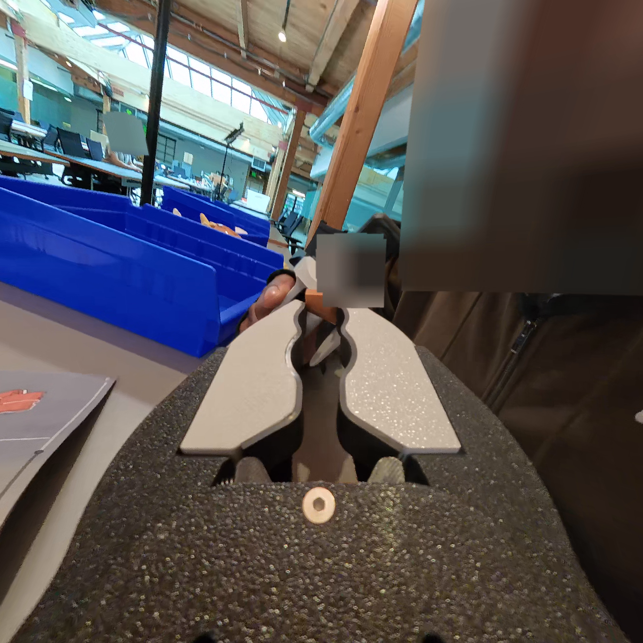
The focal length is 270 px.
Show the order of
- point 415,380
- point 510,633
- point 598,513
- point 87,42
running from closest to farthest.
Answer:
1. point 510,633
2. point 415,380
3. point 598,513
4. point 87,42

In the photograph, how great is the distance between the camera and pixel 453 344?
332 millimetres

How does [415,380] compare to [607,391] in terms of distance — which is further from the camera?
[607,391]

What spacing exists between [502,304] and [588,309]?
78 millimetres

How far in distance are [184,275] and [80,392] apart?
11.7 centimetres

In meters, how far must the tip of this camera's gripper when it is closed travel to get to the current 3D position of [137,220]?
0.457

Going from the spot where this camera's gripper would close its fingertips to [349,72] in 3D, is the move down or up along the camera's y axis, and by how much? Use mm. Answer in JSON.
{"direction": "up", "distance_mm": 3946}

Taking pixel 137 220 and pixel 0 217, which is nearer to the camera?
pixel 0 217

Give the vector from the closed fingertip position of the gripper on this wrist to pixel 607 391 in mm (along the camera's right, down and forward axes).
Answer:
(207, 60, 50)

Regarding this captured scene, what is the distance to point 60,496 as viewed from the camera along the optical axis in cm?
14.0

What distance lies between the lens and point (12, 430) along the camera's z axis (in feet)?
0.451

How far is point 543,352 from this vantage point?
0.239 meters

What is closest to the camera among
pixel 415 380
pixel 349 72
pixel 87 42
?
pixel 415 380

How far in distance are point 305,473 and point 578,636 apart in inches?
7.29

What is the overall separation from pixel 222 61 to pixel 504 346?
21.957 ft

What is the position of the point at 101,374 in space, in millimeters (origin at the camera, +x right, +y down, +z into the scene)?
(-181, 44, 223)

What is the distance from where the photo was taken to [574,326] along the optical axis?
221 mm

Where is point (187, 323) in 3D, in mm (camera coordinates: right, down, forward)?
(-133, 2, 268)

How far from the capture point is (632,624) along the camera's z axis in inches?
6.50

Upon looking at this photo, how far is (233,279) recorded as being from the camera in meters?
0.451

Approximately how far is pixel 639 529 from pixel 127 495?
27.9cm

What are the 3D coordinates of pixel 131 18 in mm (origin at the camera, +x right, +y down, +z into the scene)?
(-2989, -4764, 4243)

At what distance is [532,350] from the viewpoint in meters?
0.248

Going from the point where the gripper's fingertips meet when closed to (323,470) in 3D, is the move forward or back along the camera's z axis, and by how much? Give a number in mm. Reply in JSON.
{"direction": "forward", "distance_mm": 65}

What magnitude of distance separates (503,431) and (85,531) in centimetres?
9.1

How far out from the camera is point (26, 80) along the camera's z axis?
4582 mm
